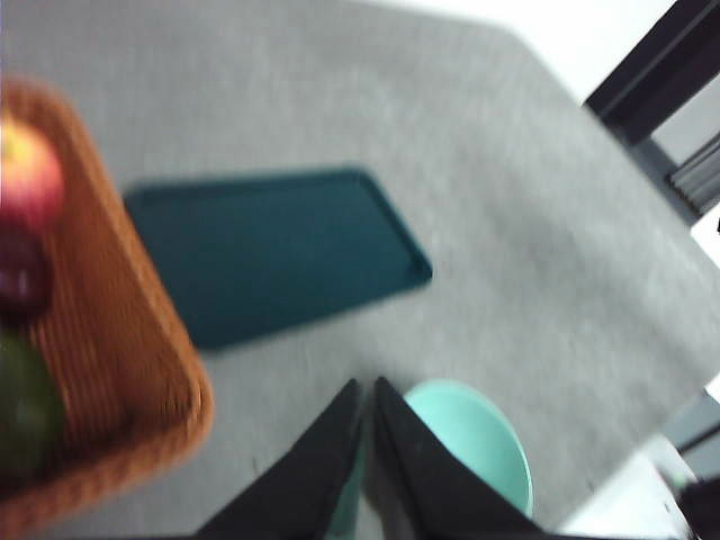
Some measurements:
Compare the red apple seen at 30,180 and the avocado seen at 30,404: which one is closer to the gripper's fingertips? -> avocado
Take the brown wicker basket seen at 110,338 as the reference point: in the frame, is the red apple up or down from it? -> up
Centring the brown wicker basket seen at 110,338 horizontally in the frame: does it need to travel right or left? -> right
